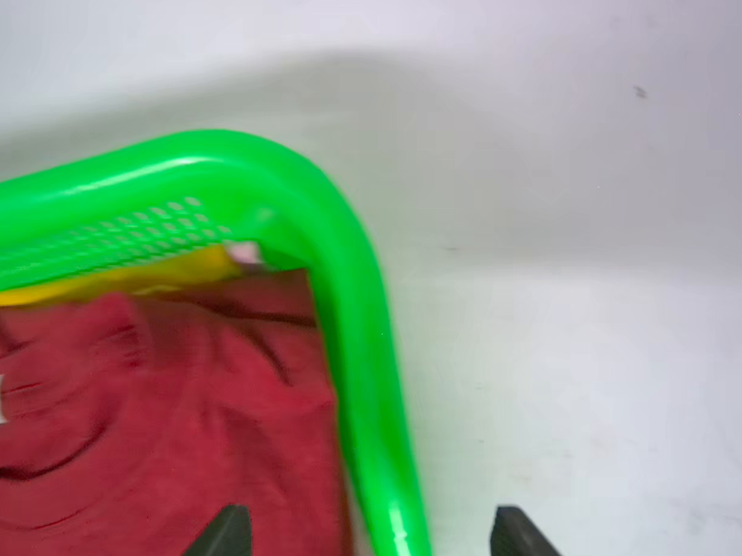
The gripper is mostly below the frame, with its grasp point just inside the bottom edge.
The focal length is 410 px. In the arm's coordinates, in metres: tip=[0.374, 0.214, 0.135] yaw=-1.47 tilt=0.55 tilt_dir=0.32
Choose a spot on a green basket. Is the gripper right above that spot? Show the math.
Green basket: pixel (191, 190)
Where the gripper would land: (393, 416)
Error right in the picture: about -0.069 m
Error up in the picture: about 0.091 m
Picture right, in the arm's axes = (cos(yaw), sin(yaw)) = (cos(-1.47), sin(-1.47)) = (0.101, -0.995)
Picture up, in the arm's axes = (-sin(yaw), cos(yaw)) = (0.995, 0.101)
Move = error right * picture right + error up * picture up = -0.069 * (0.101, -0.995) + 0.091 * (0.995, 0.101) = (0.084, 0.078) m
Goal = tip + move = (0.374, 0.214) + (0.084, 0.078) = (0.458, 0.292) m
Distance to move = sqrt(0.084^2 + 0.078^2) = 0.115 m
Lined up (within 0.02 m)? 0.115 >= 0.02, so no
